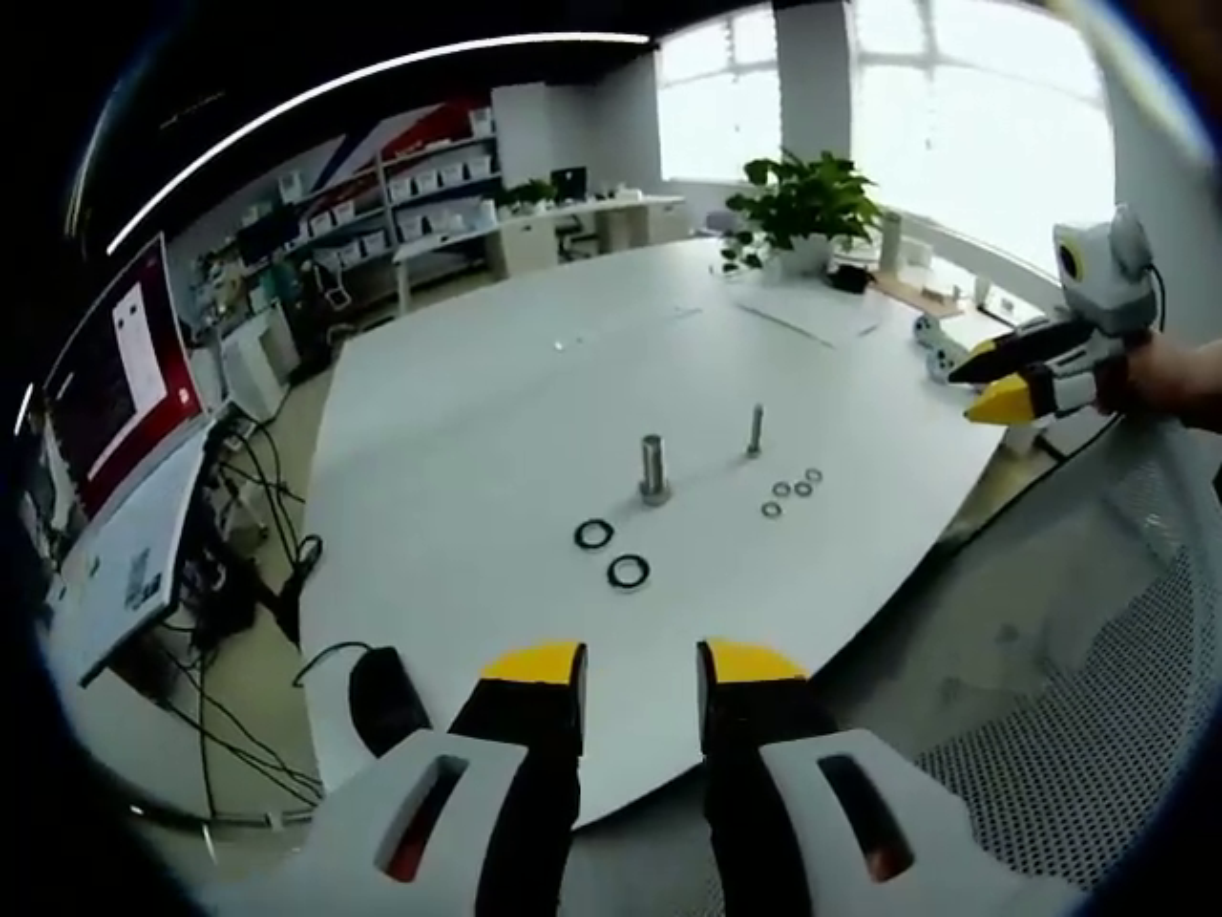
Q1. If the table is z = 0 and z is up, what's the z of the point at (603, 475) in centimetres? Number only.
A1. 0.0

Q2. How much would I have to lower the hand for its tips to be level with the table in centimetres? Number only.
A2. 16.3

